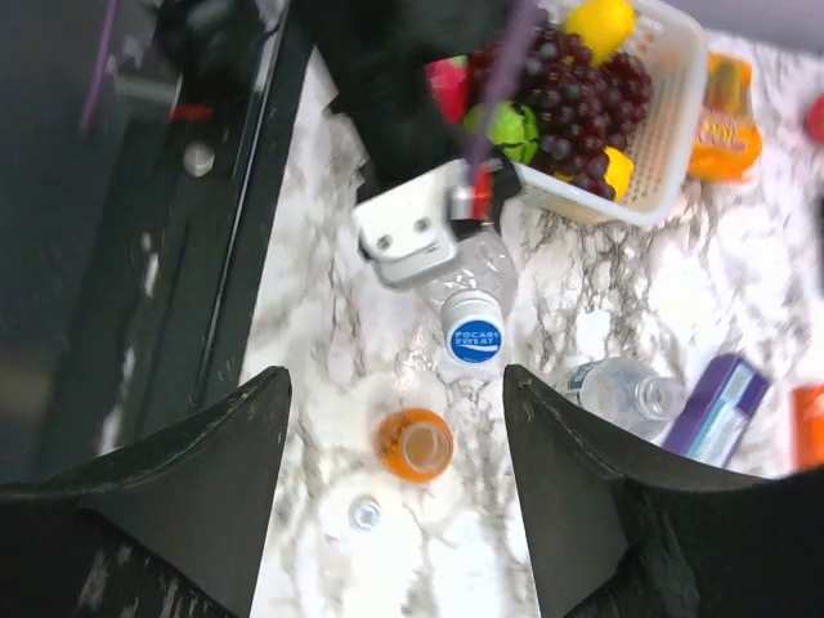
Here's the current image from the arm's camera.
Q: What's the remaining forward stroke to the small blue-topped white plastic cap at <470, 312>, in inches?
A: ~3.0 in
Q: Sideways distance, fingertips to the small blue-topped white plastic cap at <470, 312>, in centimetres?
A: Right by 3.3 cm
